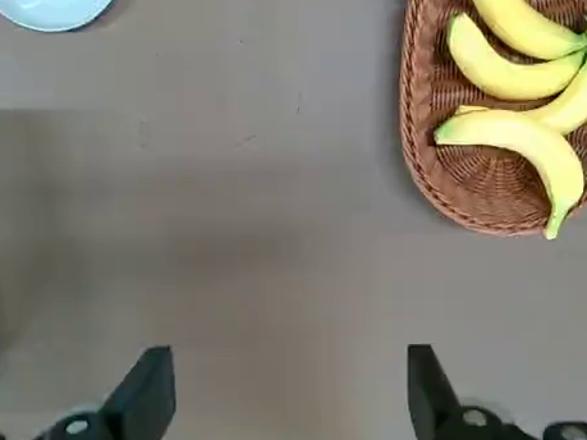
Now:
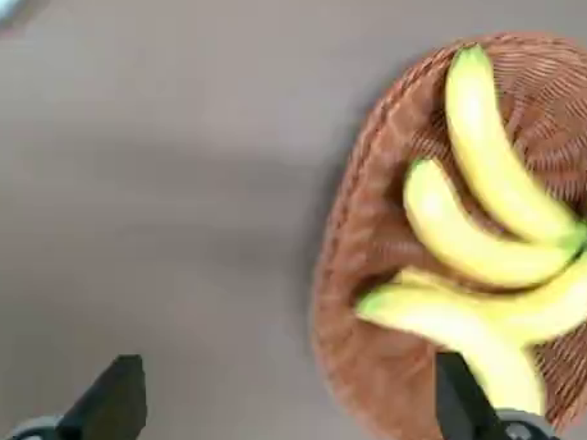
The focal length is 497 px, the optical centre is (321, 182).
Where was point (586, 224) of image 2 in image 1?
[585, 33]
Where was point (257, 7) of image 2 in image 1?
out of view
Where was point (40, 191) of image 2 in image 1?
[175, 128]
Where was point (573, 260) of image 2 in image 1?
[581, 63]
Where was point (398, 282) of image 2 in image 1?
[459, 113]
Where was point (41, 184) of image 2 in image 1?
[175, 123]
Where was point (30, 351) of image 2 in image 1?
[200, 249]
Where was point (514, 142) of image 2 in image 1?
out of view
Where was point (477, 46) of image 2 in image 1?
out of view
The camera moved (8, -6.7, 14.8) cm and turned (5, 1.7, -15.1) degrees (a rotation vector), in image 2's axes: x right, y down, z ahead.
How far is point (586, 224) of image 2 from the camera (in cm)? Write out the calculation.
In image 1: (585, 33)
Lens distortion: small
Without the rotation = (585, 33) rotated by (-5, -1.7, 15.1) degrees = (586, 150)
Parallax in y = 150 − 224 = -74 px
Pixels from centre = 150 − 182 = -32 px
Depth = (focal length × move down − pixels from centre × move ahead) / parallax = (497 × (-6.7) − (-32) × 14.8) / (-74) = (-3329.9 − (-473.6)) / (-74) = -2856.3 / (-74) = 38.6 cm
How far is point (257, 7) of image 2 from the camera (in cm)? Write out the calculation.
In image 1: out of view, so can't triangulate
Depth by eye ≈ 42.8 cm
